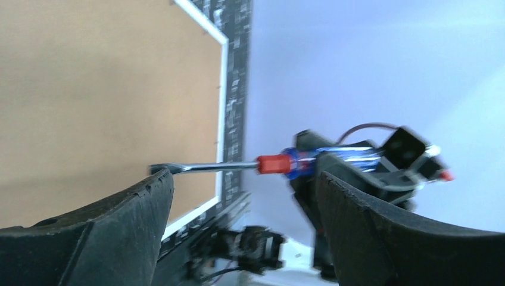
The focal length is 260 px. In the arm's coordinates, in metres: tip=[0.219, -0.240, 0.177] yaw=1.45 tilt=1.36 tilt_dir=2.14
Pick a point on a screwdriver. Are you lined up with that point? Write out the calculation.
Screwdriver: pixel (292, 163)
Spot straight below the gripper: (39, 157)
Offset right in the image ~ 0.042 m
Offset up in the image ~ -0.002 m
Image right, in the arm's axes = (cos(yaw), sin(yaw)) = (cos(1.45), sin(1.45)) = (0.121, 0.993)
Image up, in the arm's axes = (-sin(yaw), cos(yaw)) = (-0.993, 0.121)
Move = offset right * image right + offset up * image up = 0.042 * (0.121, 0.993) + (-0.002) * (-0.993, 0.121) = (0.007, 0.041) m
New position = tip + move = (0.219, -0.240) + (0.007, 0.041) = (0.226, -0.199) m
Distance to move = sqrt(0.007**2 + 0.041**2) = 0.042 m
Lined up (within 0.02 m)? 0.042 >= 0.02, so no
